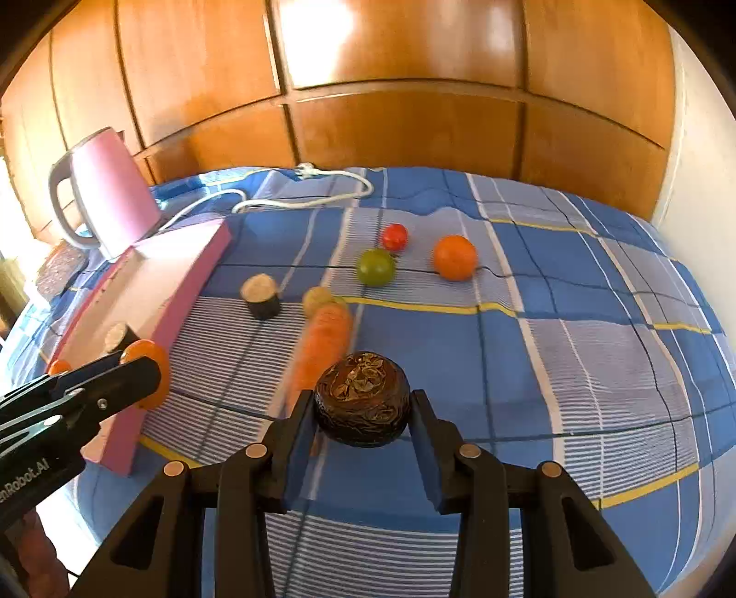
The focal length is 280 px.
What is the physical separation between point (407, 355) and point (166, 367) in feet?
0.493

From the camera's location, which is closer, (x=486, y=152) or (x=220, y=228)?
(x=220, y=228)

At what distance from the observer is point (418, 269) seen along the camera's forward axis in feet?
0.824

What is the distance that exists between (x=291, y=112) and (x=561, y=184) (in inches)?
19.68

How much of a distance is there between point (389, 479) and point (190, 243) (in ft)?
1.176

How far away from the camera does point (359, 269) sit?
0.766 ft

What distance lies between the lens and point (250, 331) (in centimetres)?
21.7

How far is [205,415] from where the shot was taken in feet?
0.540

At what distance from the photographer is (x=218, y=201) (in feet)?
1.390

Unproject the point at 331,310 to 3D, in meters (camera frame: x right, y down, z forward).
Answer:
(-0.020, -0.007, 0.188)

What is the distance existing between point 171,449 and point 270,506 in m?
0.137

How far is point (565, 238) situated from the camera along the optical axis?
0.882ft

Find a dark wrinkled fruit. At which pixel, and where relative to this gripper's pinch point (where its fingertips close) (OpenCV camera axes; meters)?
(361, 397), offset (-0.001, -0.007, -0.022)

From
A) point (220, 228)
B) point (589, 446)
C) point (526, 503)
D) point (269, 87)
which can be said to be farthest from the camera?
point (269, 87)

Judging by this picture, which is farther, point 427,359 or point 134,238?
point 134,238

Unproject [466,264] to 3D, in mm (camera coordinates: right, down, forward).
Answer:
(86, -47, 217)

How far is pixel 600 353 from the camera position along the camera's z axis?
0.536 ft

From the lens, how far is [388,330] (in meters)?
0.205
